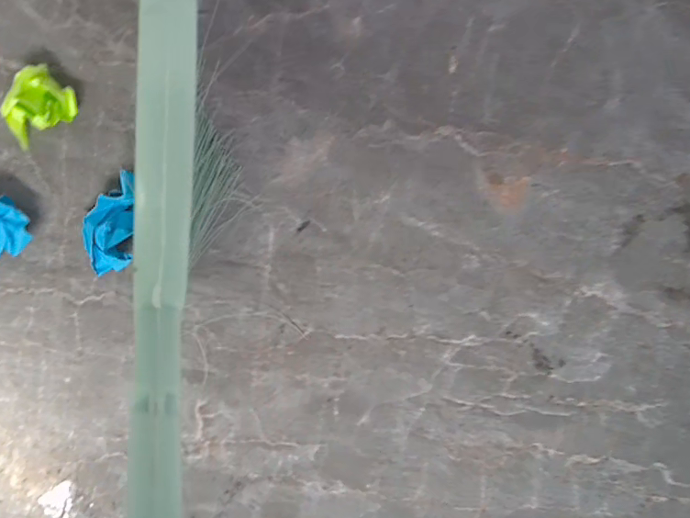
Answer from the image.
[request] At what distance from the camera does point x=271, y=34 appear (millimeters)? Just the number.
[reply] 213
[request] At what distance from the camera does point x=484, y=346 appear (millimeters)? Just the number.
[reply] 267
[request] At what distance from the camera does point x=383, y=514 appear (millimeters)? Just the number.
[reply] 265
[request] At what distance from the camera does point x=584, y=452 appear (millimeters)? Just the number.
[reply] 293
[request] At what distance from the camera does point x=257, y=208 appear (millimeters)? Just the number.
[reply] 223
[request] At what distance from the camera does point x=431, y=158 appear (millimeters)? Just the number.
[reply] 244
